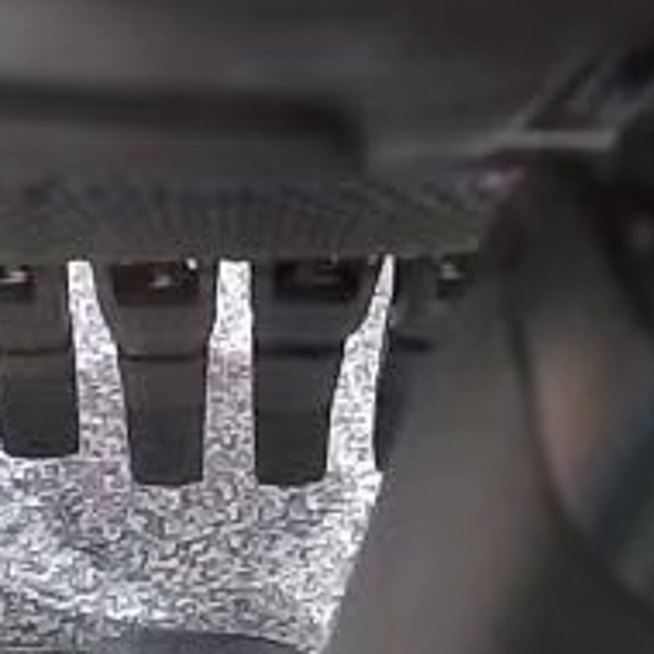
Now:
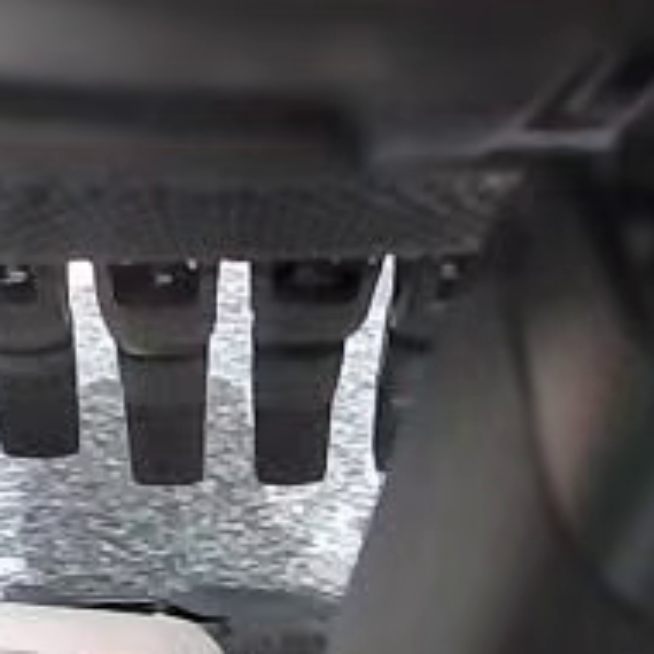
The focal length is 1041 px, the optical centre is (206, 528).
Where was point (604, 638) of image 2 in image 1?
on the gripper
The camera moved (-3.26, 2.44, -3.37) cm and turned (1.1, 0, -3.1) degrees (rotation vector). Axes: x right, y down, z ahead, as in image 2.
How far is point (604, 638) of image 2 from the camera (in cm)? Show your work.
Same point in image 1: it moves with the camera, so can't triangulate
Estimated depth ≈ 5.4 cm
